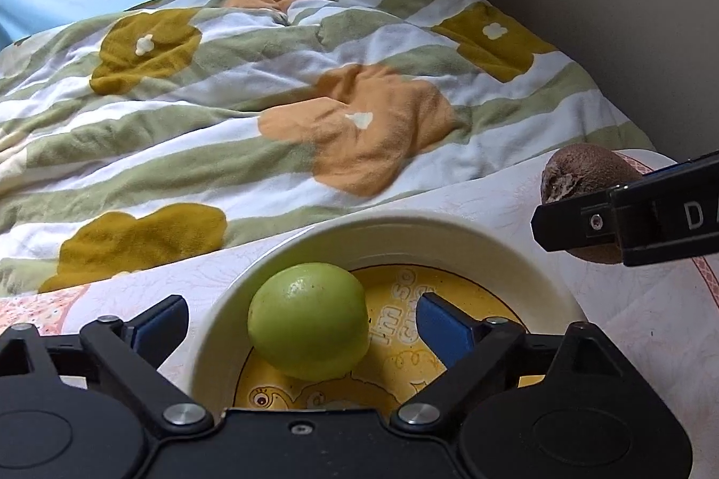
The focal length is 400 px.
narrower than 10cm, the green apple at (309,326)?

Yes

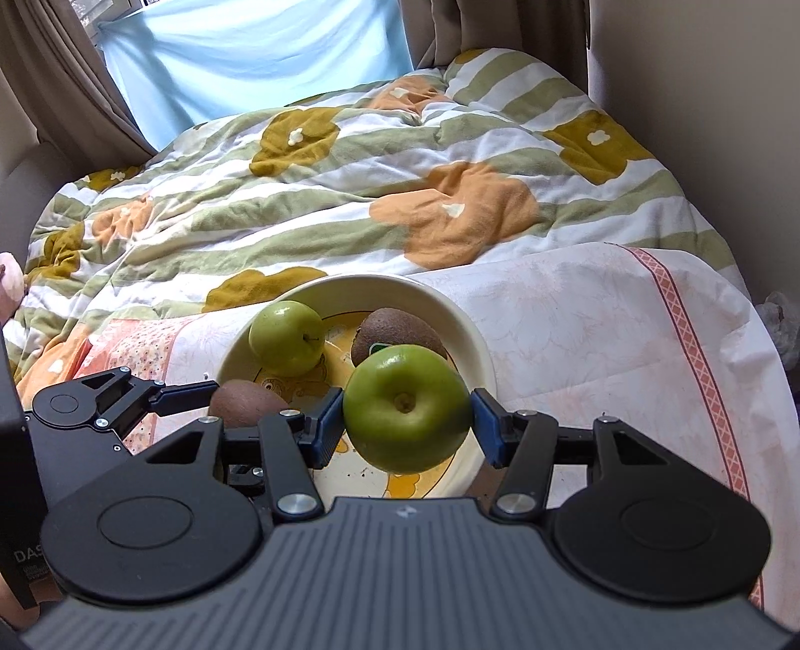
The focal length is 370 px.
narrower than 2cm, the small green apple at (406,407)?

No

